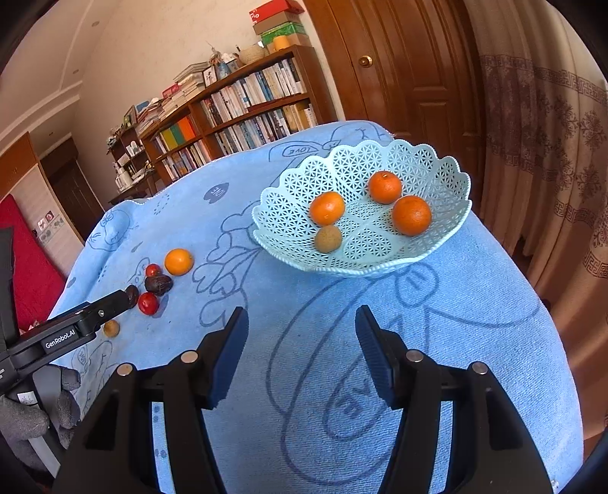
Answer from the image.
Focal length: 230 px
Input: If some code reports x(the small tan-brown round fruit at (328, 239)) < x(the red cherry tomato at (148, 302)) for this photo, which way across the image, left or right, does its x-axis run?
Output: left
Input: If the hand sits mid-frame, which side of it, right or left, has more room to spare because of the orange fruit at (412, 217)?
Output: left
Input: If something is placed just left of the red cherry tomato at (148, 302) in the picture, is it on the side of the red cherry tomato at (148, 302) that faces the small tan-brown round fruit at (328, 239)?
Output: no
